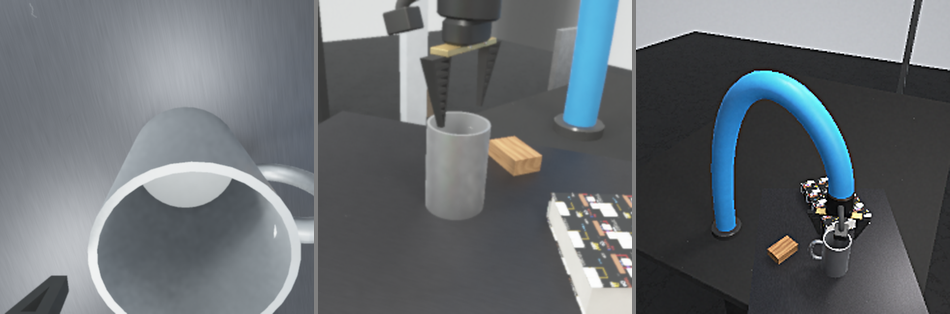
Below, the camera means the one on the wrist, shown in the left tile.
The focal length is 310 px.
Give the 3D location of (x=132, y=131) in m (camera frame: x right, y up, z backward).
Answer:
(-0.016, 0.017, -0.200)

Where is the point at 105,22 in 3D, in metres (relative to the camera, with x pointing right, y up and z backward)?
(-0.030, 0.078, -0.181)

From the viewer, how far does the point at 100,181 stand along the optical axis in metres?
0.213

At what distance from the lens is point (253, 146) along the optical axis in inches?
7.79

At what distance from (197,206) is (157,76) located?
0.090 m

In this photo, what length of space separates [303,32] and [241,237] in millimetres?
122

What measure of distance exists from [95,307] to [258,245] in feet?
0.551

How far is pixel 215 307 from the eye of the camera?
0.124m

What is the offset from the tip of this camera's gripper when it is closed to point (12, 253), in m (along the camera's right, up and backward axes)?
(-0.123, -0.033, -0.140)

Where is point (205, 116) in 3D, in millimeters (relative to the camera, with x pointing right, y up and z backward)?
(27, 22, -168)

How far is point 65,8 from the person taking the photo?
18.0cm

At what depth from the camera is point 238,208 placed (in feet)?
0.558

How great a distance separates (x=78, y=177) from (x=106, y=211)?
12.0cm

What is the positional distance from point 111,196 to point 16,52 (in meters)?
0.138

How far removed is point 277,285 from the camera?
0.354 ft

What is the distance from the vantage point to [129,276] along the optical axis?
128mm

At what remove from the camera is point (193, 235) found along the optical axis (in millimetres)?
176

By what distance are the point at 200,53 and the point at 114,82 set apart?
2.17 inches

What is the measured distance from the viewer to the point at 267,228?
127 mm
